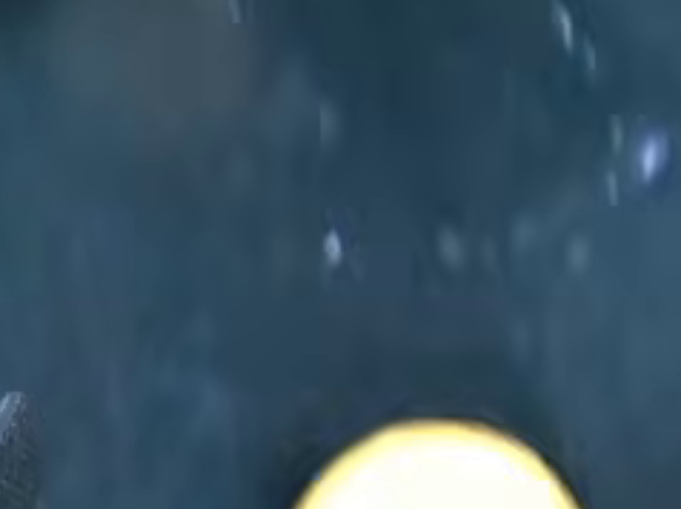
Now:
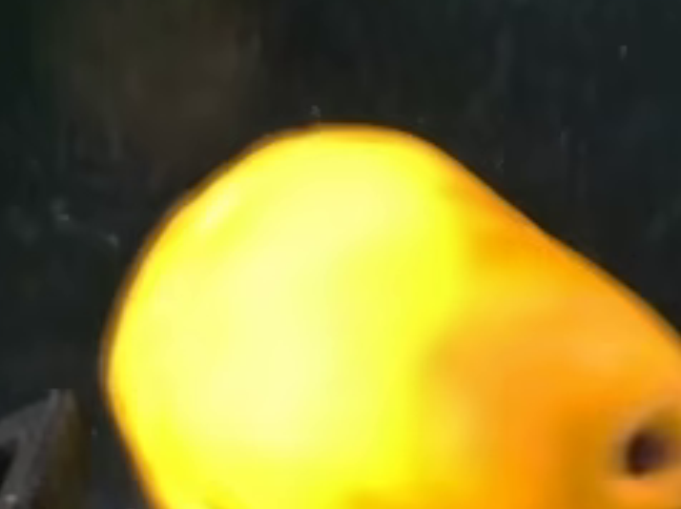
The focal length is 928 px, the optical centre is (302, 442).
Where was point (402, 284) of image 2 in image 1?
out of view
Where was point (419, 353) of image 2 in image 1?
out of view
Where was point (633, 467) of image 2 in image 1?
out of view
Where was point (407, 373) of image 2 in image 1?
out of view
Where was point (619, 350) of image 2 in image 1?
out of view
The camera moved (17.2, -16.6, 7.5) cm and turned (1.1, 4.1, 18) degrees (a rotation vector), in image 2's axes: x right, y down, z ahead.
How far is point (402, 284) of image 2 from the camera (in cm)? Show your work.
Same point in image 1: out of view, so can't triangulate
Estimated depth ≈ 8.7 cm
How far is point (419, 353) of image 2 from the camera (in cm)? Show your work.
Same point in image 1: out of view, so can't triangulate
Estimated depth ≈ 8.4 cm
